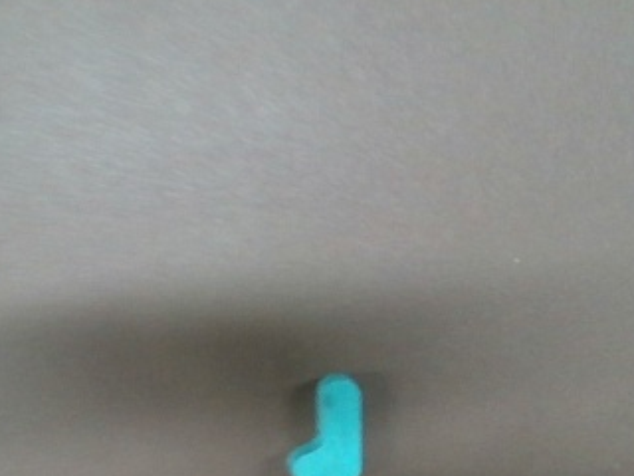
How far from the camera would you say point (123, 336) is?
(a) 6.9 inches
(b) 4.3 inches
a
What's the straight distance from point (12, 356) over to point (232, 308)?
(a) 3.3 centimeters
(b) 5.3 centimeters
b
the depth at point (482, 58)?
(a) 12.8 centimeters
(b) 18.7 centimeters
b
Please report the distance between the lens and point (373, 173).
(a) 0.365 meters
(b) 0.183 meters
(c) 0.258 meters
b
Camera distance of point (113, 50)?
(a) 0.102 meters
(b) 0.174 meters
b
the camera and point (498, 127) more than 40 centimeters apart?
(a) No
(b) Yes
a
